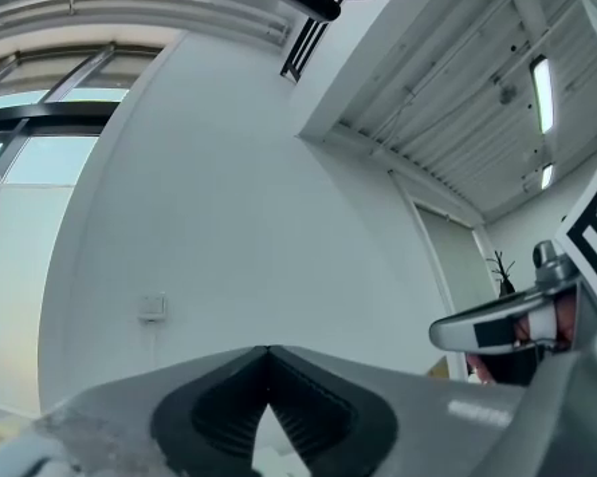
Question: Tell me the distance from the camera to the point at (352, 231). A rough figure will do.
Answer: That's 1.17 m.

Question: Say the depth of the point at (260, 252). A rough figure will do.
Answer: Roughly 0.81 m from the viewpoint.

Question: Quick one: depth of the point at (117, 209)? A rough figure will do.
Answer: 0.56 m from the camera.

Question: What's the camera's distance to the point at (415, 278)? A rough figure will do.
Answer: Somewhere near 1.34 m.

